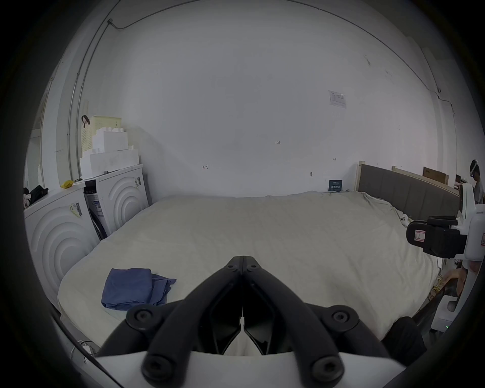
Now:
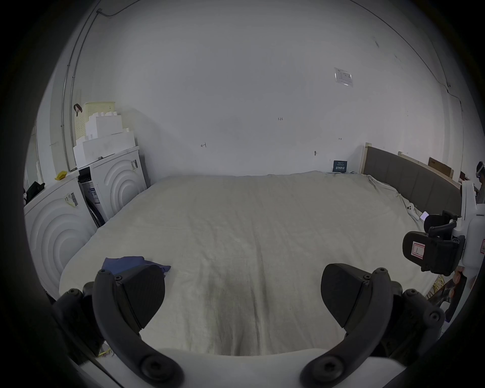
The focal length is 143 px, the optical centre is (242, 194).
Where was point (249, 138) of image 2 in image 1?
[249, 161]
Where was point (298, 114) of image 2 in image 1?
[294, 137]
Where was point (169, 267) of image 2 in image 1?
[175, 280]
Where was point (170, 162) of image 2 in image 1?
[172, 182]
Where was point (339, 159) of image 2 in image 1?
[334, 179]
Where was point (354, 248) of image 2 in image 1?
[349, 260]
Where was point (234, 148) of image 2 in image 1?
[234, 170]
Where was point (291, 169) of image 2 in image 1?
[288, 190]
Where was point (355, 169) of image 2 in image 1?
[350, 187]
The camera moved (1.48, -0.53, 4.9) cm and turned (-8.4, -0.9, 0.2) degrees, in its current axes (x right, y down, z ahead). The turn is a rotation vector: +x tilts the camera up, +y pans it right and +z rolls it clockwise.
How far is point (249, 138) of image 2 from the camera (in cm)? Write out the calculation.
Same point in image 1: (249, 161)
Lens distortion: small
With the camera's turn undone = (249, 161) rotated by (8.4, 0.9, -0.2) degrees = (251, 138)
Parallax in x = 251 - 249 = 2 px, too small to triangulate
Estimated depth: about 112.1 cm
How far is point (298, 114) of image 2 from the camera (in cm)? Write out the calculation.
Same point in image 1: (294, 137)
Lens distortion: too large to triangulate
Estimated depth: about 102.4 cm
